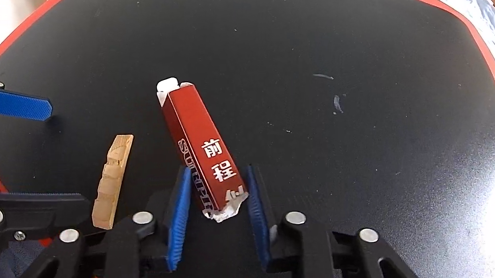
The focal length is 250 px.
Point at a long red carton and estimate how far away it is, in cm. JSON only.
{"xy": [202, 151], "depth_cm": 12.2}
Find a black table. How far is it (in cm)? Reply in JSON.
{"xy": [336, 22], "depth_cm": 21.2}
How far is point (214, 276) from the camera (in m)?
0.10
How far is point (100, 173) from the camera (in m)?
0.14
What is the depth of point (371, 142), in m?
0.14
